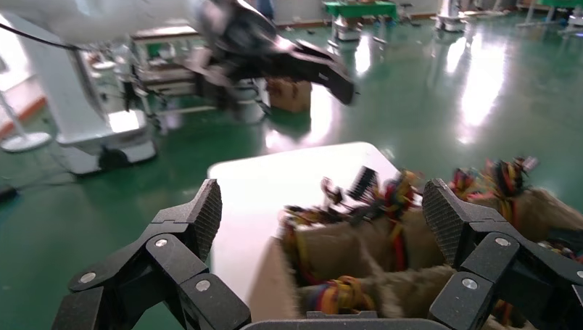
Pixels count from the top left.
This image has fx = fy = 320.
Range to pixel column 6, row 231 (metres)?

around 1.94 m

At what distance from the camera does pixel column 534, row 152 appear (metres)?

around 2.48 m

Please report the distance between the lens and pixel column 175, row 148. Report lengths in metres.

around 2.74 m

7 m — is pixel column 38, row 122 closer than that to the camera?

yep

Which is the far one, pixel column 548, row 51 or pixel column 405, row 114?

pixel column 548, row 51

